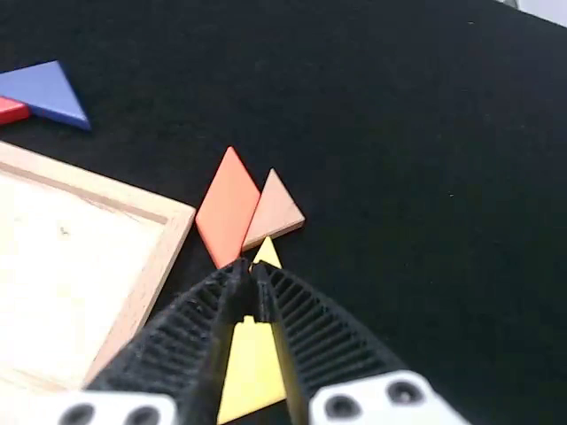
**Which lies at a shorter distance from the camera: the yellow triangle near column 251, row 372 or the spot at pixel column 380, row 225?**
Closer: the yellow triangle near column 251, row 372

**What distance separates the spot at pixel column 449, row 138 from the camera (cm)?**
Depth: 24.8 cm.

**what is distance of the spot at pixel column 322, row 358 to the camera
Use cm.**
It's 8.8 cm away.

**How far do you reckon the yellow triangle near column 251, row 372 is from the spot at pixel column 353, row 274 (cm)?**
Close to 6.6 cm.

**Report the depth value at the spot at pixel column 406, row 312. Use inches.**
Somewhere near 7.3 in.

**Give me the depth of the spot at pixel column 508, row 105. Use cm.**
The depth is 27.4 cm.

